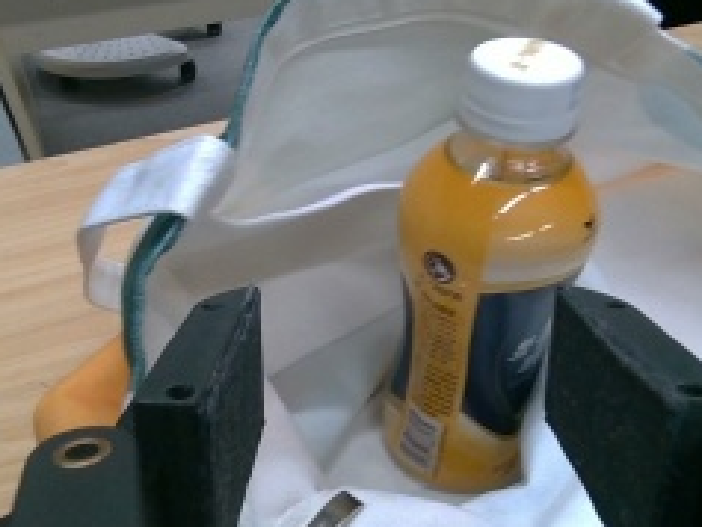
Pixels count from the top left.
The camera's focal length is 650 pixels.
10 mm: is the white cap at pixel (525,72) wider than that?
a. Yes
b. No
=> a
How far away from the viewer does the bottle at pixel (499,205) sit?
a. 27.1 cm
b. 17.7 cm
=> b
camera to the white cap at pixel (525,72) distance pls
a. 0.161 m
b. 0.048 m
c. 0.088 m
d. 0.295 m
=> a
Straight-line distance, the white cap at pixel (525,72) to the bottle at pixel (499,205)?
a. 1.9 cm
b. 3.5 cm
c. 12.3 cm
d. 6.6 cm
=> b
